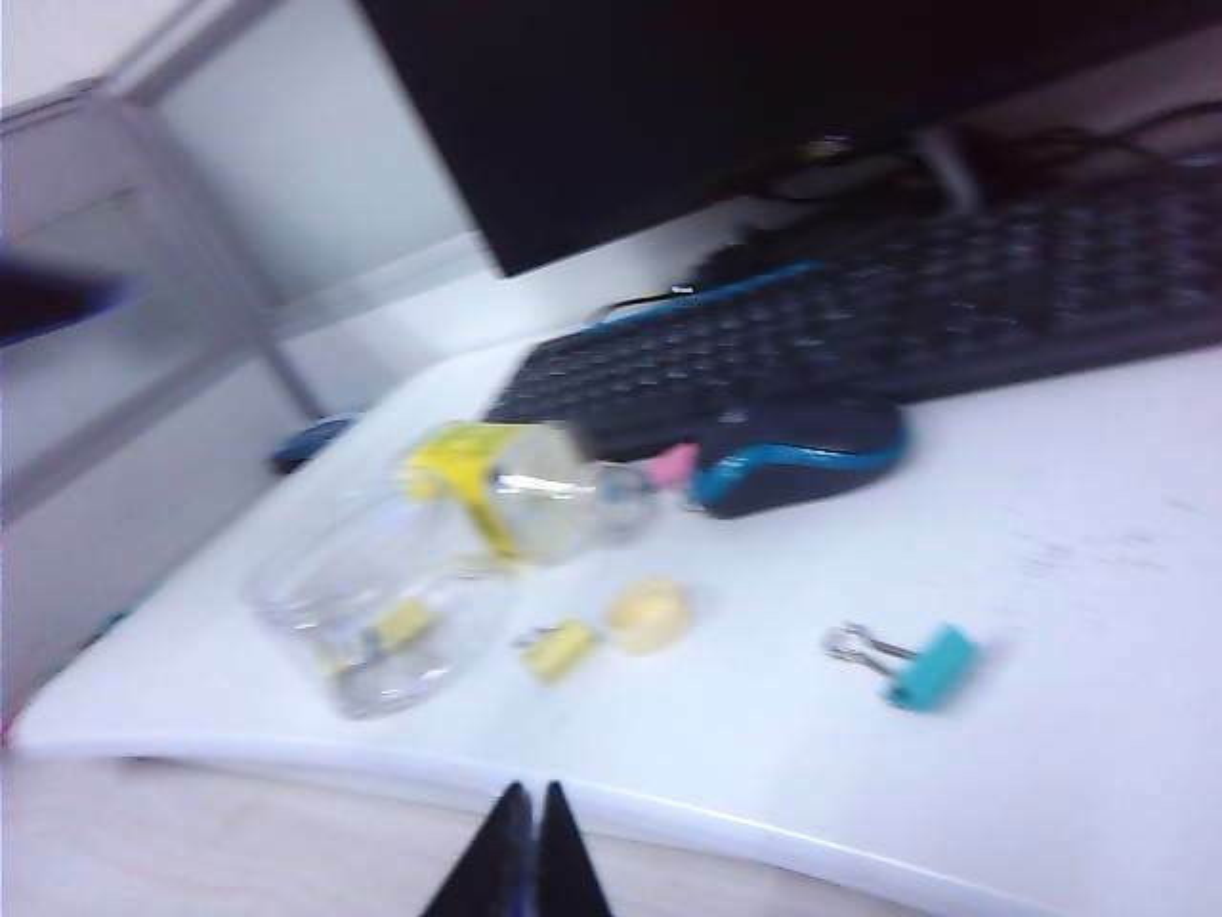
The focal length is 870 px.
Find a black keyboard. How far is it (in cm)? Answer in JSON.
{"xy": [1079, 277], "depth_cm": 36.6}
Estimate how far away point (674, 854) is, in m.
0.315
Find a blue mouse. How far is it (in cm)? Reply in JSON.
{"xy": [774, 453], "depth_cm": 35.3}
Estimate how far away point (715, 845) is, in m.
0.260
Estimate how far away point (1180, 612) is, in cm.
23.6
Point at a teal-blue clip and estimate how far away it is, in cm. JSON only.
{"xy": [930, 673], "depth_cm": 24.4}
